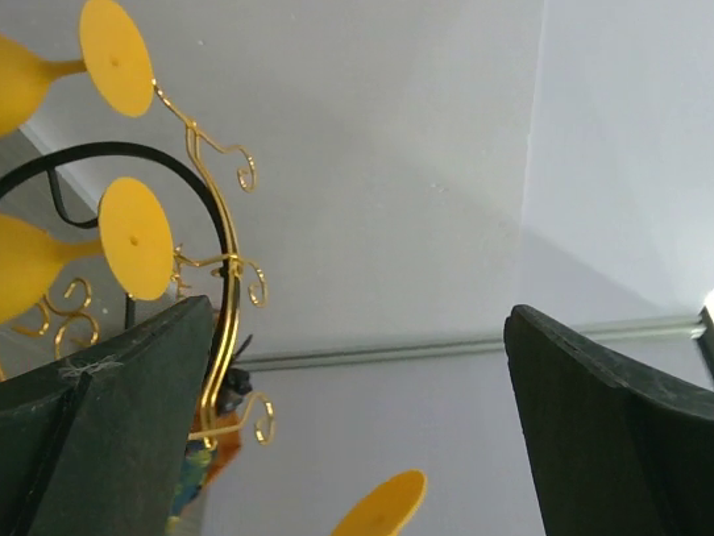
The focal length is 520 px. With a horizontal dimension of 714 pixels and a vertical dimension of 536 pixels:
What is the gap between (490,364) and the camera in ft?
3.379

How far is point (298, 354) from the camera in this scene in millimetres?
1092

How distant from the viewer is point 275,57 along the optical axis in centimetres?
54.0

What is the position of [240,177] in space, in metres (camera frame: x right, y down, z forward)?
(-0.153, -0.120, 0.677)

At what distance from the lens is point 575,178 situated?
68.8cm

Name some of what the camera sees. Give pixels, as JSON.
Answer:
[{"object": "rack", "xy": [219, 264]}]

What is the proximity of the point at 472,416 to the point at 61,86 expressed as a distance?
2.745ft

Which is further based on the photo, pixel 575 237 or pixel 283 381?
pixel 283 381

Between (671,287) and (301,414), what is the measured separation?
732 millimetres

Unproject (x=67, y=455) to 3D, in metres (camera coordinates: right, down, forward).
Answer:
(-0.044, 0.028, 0.079)

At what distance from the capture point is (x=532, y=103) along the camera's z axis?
0.591m

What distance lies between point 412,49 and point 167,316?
485 millimetres

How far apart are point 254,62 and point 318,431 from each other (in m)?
0.716

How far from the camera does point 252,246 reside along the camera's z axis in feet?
2.630

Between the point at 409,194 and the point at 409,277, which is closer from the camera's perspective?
the point at 409,194

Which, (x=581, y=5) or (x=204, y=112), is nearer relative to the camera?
(x=581, y=5)

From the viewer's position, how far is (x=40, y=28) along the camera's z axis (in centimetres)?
50.9

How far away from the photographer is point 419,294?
916 mm
